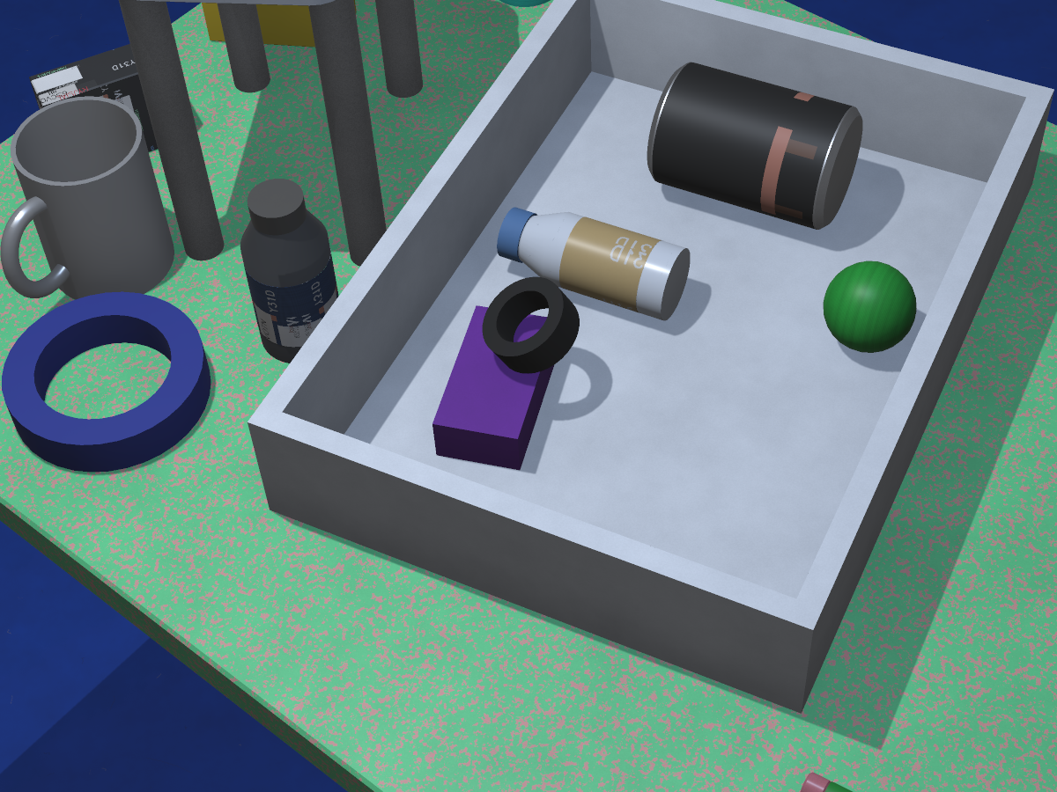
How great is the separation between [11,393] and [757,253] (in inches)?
17.03

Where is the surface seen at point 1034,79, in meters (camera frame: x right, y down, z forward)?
(0.629, -0.394, 2.297)

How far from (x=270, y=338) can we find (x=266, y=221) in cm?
8.8

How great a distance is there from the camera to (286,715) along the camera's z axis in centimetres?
90.5

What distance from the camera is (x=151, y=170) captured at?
3.465 ft

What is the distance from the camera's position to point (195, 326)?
1.072 meters

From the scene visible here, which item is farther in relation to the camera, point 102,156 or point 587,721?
point 102,156

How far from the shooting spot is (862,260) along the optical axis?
1080 millimetres

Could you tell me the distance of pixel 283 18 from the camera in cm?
121.1

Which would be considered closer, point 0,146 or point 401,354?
point 401,354

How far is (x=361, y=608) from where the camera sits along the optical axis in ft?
3.095

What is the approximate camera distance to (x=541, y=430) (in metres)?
1.009

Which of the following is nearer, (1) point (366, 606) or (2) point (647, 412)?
(1) point (366, 606)

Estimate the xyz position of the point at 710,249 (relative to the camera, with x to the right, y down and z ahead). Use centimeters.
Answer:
(10.7, -8.7, 109.1)

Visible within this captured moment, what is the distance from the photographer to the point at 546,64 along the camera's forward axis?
44.02 inches

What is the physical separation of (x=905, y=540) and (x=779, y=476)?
0.244ft

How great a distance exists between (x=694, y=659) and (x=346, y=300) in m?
0.264
